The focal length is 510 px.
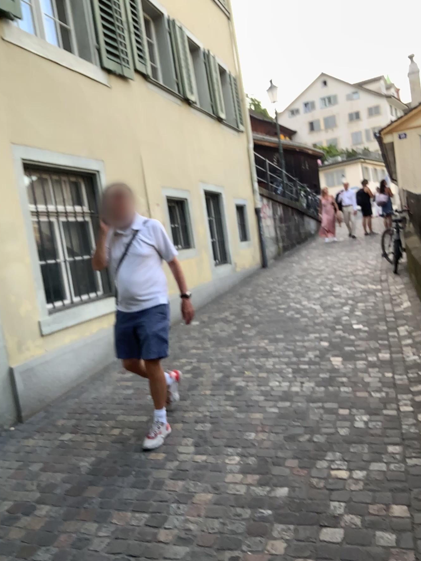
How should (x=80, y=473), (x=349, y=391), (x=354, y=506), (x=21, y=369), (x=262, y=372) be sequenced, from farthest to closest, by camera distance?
(x=262, y=372)
(x=21, y=369)
(x=349, y=391)
(x=80, y=473)
(x=354, y=506)

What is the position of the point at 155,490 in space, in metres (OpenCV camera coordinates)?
(-0.30, 1.15, 2.77)

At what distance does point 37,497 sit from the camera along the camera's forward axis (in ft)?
9.37

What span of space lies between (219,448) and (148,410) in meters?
0.90

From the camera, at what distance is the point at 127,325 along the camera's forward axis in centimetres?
340

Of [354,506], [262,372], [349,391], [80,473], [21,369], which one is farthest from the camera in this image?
[262,372]

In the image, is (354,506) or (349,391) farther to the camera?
(349,391)

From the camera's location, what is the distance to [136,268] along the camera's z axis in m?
3.39

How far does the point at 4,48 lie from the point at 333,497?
4.17 metres

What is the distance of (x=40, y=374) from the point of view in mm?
4221

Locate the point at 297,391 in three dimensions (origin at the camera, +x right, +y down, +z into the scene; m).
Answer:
(0.67, 0.85, 3.90)

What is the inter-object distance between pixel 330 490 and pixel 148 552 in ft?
3.09

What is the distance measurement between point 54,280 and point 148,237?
171 centimetres

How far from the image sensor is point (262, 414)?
11.7 feet

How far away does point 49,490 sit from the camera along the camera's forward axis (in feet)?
9.56

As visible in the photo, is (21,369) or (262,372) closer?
(21,369)

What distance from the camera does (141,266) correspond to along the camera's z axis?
11.1ft

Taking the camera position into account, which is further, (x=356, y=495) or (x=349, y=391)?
(x=349, y=391)

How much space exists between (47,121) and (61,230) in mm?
1027

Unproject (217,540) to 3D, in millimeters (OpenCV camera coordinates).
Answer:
(30, 1176, 2297)

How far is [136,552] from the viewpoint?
229 centimetres

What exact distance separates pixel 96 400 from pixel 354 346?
7.84 ft

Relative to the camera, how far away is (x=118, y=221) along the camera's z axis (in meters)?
3.39
